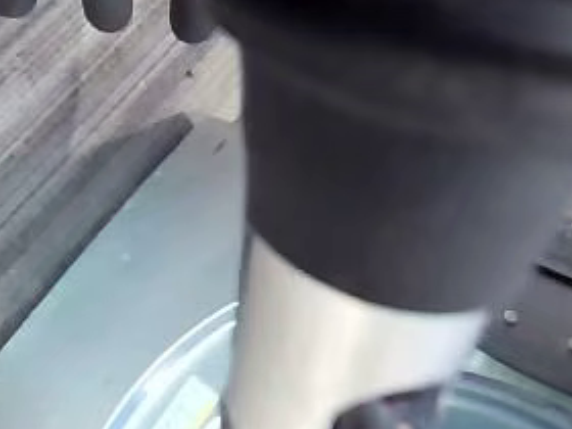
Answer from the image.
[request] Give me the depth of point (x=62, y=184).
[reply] approx. 57.4 cm
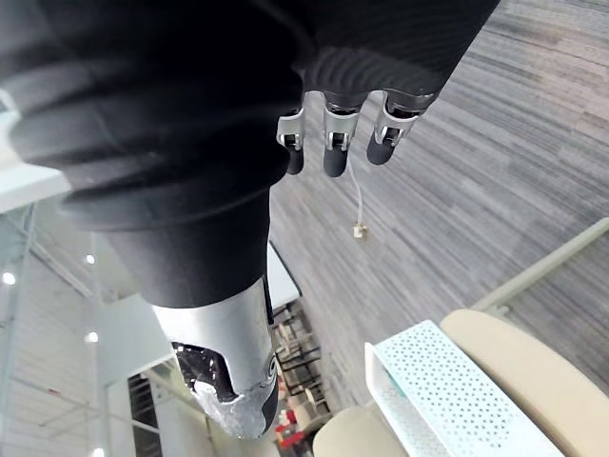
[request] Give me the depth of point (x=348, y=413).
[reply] approx. 70.5 cm
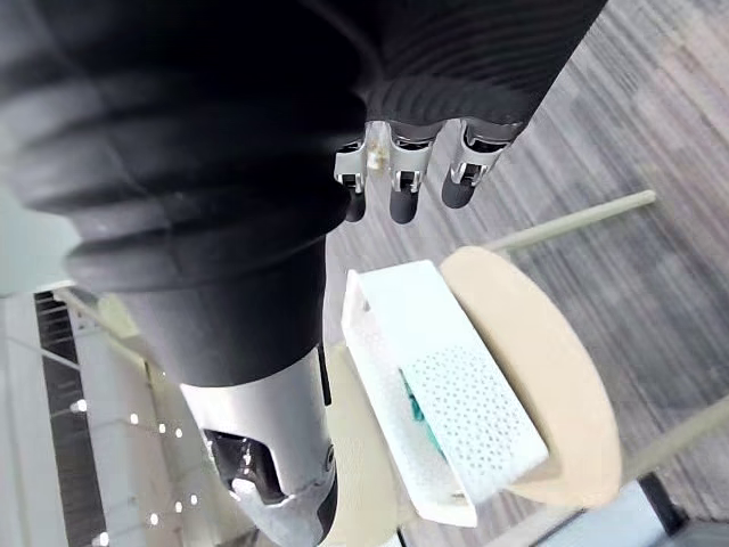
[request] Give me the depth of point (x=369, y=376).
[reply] approx. 71.1 cm
